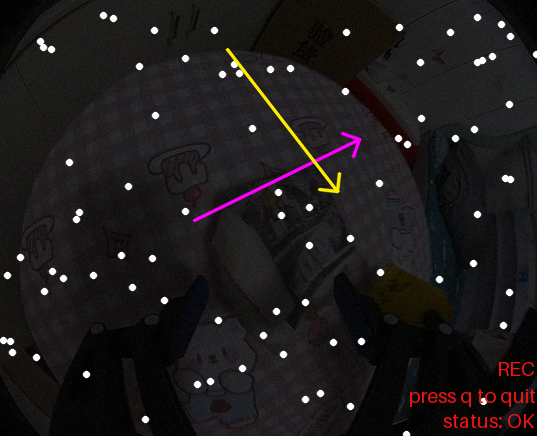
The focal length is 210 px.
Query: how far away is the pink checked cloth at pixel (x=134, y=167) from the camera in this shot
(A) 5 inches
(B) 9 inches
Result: (A)
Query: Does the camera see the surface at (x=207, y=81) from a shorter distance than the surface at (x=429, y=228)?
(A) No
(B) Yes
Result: (B)
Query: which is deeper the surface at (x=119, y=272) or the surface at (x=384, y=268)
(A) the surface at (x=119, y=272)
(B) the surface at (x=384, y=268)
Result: (B)
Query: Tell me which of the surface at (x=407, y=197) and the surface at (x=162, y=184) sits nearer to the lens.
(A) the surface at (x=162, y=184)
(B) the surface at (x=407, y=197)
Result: (A)
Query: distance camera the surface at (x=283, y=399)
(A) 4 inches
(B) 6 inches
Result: (B)
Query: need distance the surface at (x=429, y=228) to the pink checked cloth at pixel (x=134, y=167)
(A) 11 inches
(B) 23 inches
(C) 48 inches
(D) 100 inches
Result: (C)
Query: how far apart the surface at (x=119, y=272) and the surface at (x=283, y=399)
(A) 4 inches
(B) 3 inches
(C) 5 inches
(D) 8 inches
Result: (D)
